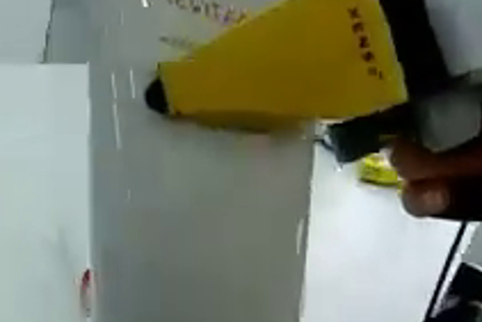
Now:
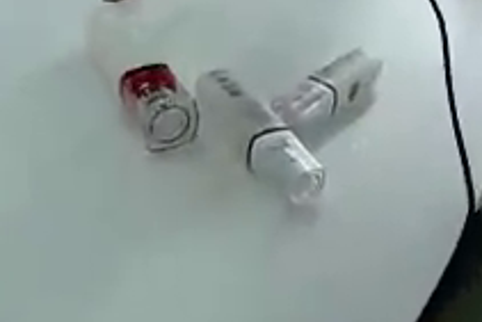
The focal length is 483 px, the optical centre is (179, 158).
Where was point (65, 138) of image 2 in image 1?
[23, 306]
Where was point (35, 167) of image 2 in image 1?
out of view
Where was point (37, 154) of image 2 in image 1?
out of view
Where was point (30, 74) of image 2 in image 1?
out of view
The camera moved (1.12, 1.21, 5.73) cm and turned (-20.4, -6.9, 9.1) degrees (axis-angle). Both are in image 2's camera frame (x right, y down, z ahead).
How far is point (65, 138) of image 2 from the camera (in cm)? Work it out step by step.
In image 1: (23, 306)
Lens distortion: too large to triangulate
Depth by eye ≈ 32.4 cm
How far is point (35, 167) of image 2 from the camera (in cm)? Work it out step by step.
In image 1: out of view, so can't triangulate
Depth by eye ≈ 30.0 cm
